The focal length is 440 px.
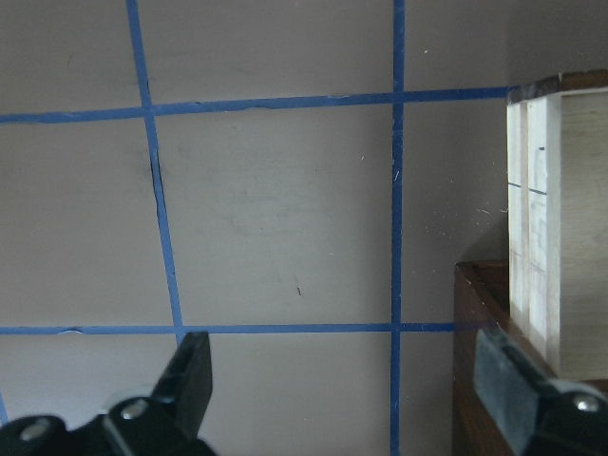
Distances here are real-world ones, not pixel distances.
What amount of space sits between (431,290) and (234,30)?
31.8 centimetres

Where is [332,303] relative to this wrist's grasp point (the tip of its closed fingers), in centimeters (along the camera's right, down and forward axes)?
(1.0, 4.3, 31.4)

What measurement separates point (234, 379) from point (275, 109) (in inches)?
11.95

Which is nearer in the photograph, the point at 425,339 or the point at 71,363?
the point at 425,339

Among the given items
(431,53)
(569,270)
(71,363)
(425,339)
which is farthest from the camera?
(71,363)

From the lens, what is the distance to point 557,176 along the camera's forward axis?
25.8 cm

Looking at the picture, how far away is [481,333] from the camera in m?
0.138

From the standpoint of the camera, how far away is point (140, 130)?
43.5 cm

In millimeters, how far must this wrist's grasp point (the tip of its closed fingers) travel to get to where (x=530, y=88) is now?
202

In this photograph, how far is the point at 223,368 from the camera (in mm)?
505

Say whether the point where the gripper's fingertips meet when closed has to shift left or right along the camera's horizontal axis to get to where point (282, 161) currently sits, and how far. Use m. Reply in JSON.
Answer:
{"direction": "left", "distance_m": 0.040}

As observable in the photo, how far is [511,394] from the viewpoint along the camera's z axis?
0.379ft

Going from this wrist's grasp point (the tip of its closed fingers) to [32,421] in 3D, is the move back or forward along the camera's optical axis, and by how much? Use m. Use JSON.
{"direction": "back", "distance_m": 0.066}

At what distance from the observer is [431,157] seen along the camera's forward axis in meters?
0.424

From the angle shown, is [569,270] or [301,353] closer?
[569,270]

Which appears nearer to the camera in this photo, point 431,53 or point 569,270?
point 569,270

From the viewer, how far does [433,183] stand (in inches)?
16.97

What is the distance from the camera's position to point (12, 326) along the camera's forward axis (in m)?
0.508

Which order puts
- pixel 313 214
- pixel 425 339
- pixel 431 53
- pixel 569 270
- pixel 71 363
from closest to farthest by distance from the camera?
pixel 569 270
pixel 431 53
pixel 313 214
pixel 425 339
pixel 71 363

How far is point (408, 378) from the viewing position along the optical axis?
492 millimetres

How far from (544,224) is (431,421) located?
32.8 cm

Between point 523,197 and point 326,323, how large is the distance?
0.841ft

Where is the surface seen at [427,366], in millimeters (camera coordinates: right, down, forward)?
(128, 152, 486)

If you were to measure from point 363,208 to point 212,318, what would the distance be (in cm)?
20.5

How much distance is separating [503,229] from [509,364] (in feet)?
1.153

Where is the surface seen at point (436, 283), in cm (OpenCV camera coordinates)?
(12.9, 5.8, 45.9)

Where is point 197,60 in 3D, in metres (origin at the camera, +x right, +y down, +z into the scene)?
(-0.107, -0.156, 0.414)
